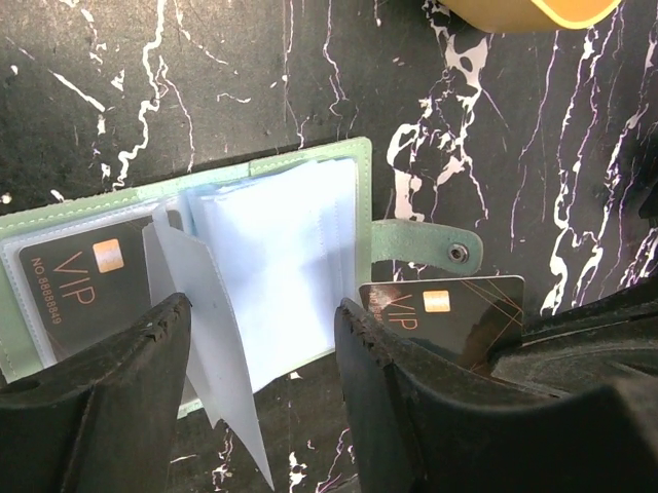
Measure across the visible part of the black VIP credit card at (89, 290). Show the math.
Physical size ≈ 3.8 cm
Endpoints: (36, 305), (146, 276)
Size in the image = √((146 − 36)² + (305 − 276)²) = 114 px
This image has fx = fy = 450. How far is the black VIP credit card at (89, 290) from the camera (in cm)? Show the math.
Depth = focal length × physical size ÷ size in the image = 450 × 3.8 ÷ 114 = 15.0 cm
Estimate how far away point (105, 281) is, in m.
0.155
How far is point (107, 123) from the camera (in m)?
0.146
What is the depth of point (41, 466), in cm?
5.6
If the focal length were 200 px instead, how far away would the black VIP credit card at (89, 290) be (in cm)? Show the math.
Depth = focal length × physical size ÷ size in the image = 200 × 3.8 ÷ 114 = 6.7 cm
